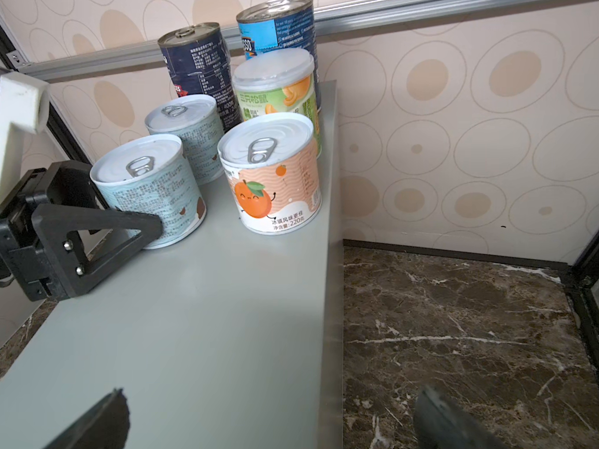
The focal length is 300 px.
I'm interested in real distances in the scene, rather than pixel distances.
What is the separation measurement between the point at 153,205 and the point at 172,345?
104mm

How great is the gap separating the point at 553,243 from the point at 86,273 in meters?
0.756

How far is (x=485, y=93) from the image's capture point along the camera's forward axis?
0.482m

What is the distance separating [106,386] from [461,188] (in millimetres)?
617

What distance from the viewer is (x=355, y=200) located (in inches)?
26.54

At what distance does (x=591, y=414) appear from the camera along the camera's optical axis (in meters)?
0.426

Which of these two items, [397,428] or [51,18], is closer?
[397,428]

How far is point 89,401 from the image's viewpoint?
15.6 cm

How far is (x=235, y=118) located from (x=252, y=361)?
307 mm

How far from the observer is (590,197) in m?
0.539

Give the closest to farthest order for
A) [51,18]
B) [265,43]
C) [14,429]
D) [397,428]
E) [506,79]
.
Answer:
1. [14,429]
2. [265,43]
3. [397,428]
4. [506,79]
5. [51,18]

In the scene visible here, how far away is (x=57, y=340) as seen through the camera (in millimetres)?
188

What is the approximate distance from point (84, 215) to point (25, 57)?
768 mm

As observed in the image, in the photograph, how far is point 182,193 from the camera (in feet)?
0.773

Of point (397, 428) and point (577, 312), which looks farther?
point (577, 312)

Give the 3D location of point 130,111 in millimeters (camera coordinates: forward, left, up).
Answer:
(679, 403, 250)

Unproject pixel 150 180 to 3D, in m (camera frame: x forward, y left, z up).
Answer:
(0.212, 0.112, 0.031)

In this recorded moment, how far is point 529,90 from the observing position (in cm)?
46.6

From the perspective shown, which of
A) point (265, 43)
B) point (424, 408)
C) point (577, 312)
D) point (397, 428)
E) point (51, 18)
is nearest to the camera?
point (424, 408)

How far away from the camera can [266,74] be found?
9.90 inches

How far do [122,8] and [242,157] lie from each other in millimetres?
539

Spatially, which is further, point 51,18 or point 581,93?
point 51,18

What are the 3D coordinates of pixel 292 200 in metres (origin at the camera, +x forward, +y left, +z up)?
(0.223, 0.006, 0.016)
